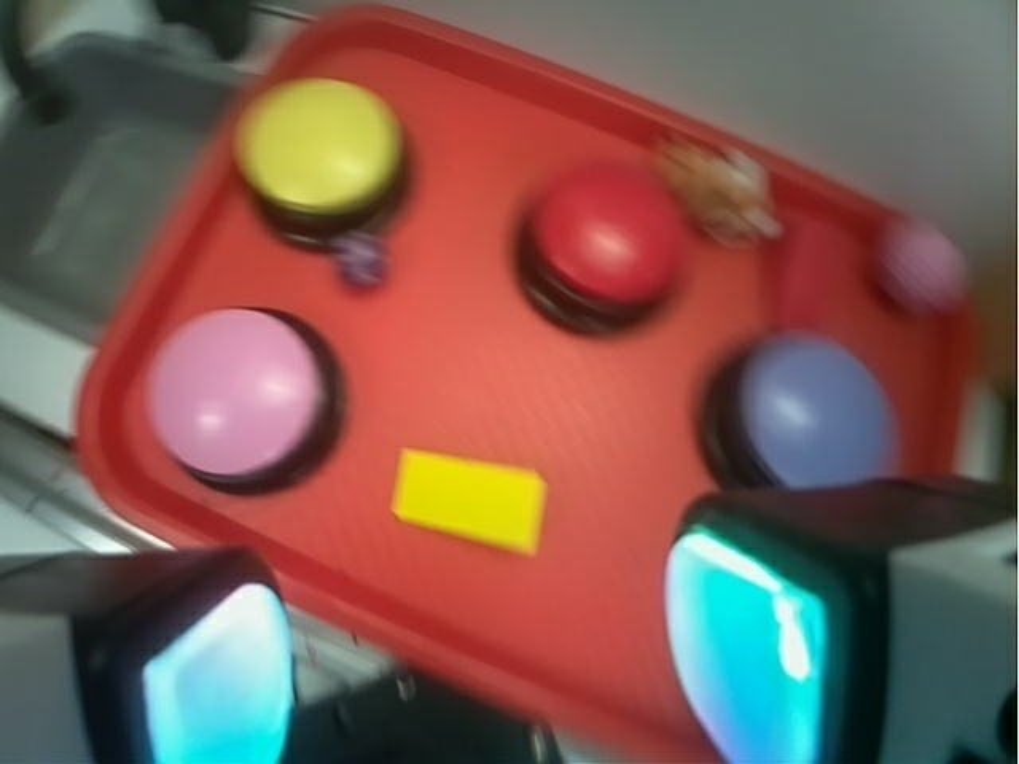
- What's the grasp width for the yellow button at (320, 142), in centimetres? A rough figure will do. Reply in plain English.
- A gripper closing on the yellow button at (320, 142) needs an opening of about 8 centimetres.
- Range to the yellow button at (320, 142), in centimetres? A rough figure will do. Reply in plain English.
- The depth of the yellow button at (320, 142) is 23 centimetres.
